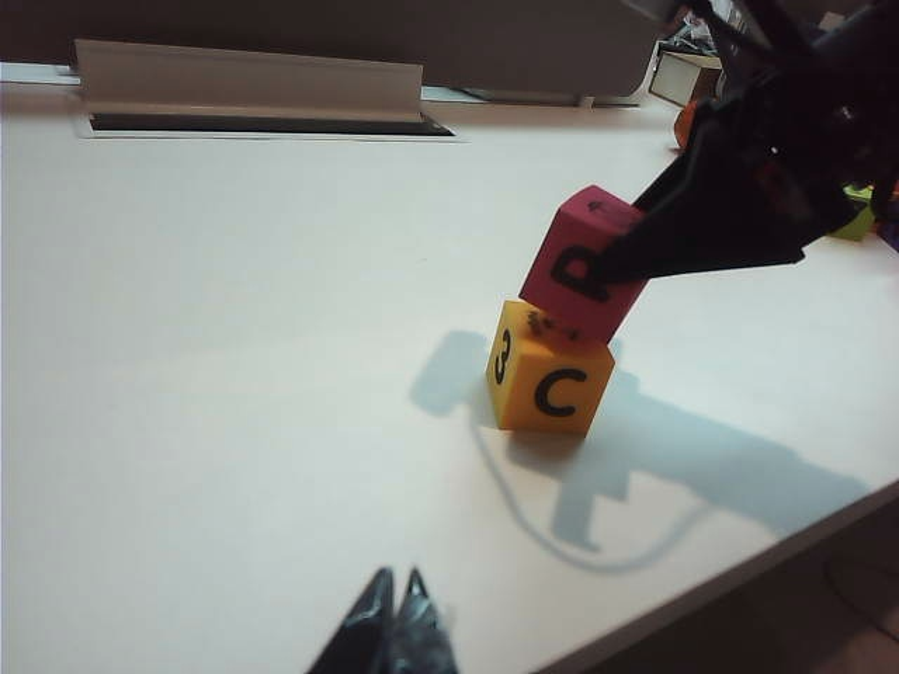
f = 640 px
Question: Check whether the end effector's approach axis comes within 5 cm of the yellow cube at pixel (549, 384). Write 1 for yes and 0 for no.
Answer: 0

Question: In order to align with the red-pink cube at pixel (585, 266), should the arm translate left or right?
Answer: Right

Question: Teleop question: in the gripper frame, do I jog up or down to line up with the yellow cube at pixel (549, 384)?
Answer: Down

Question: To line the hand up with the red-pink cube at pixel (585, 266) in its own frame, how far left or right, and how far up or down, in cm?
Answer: 6.5 cm right and 3.6 cm down

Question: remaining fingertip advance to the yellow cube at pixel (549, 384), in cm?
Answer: About 20.8 cm

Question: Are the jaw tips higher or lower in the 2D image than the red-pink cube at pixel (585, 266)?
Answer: Lower

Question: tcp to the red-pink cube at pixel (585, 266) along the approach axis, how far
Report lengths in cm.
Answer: About 21.4 cm

